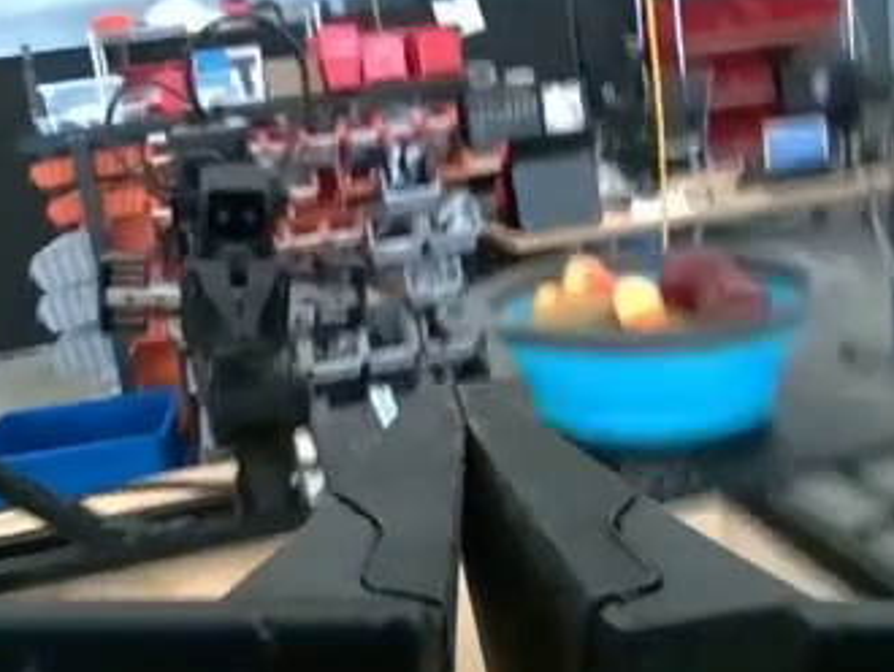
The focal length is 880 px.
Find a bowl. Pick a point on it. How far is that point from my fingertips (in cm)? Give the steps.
Where the fingertips would meet: pixel (448, 419), depth ≈ 10.9 cm
Bowl: pixel (670, 388), depth ≈ 45.3 cm
Forward = object depth - fingertip depth = 45.3 - 10.9 = 34.4 cm
Right of the fingertips ≈ 14.9 cm
Down from the fingertips ≈ 4.3 cm
Distance = √(forward² + right² + down²) = √(34.4² + 14.9² + 4.3²) = 37.7 cm
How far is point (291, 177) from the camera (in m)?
2.51
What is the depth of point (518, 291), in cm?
59.0
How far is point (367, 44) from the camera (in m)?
2.44
